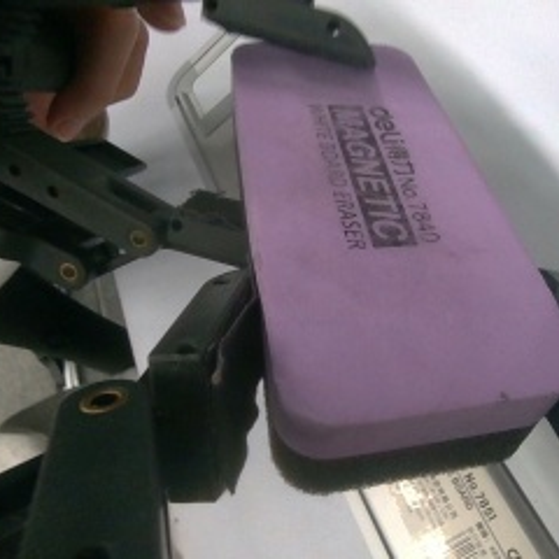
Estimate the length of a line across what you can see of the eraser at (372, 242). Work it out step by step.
Real size ≈ 4.7 cm
Endpoints: (253, 258), (510, 225)
Size in the image = √((510 − 253)² + (258 − 225)²) = 259 px
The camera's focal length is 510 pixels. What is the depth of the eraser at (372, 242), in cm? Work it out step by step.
Distance = focal length × real size / size in the image = 510 × 4.7 / 259 = 9.3 cm
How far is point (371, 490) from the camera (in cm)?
16.7
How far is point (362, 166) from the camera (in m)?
0.101
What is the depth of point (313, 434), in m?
0.072
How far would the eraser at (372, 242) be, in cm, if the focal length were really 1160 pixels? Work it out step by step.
Distance = focal length × real size / size in the image = 1160 × 4.7 / 259 = 21.1 cm
